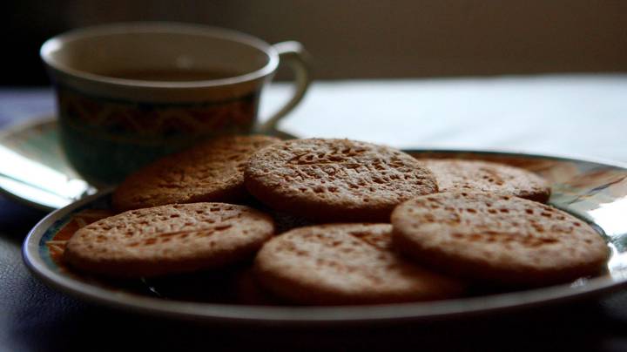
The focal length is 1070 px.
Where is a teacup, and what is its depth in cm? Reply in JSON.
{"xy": [158, 91], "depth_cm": 39.0}
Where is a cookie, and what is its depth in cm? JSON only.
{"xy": [498, 239], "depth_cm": 30.8}
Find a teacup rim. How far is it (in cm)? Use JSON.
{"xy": [158, 28], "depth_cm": 47.4}
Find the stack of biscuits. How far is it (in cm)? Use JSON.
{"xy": [338, 223], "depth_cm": 32.5}
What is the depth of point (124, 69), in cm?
45.8
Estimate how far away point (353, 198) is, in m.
0.330
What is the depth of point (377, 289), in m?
0.290
